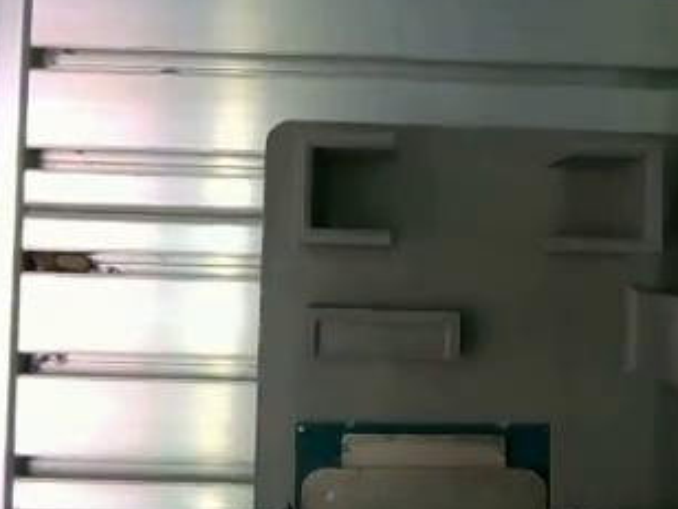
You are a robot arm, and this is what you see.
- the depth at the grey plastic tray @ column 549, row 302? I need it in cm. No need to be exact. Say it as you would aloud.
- thirty-three centimetres
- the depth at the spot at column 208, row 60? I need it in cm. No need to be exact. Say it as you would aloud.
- thirty-four centimetres
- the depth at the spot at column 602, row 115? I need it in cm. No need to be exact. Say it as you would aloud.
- thirty-four centimetres
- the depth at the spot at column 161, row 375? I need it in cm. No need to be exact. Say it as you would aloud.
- thirty-four centimetres
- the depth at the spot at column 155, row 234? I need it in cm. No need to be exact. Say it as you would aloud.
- thirty-four centimetres
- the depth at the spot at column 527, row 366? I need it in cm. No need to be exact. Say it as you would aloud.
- thirty-three centimetres
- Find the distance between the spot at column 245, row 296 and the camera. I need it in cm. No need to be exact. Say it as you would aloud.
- thirty-four centimetres
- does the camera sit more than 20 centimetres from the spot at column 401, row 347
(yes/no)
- yes
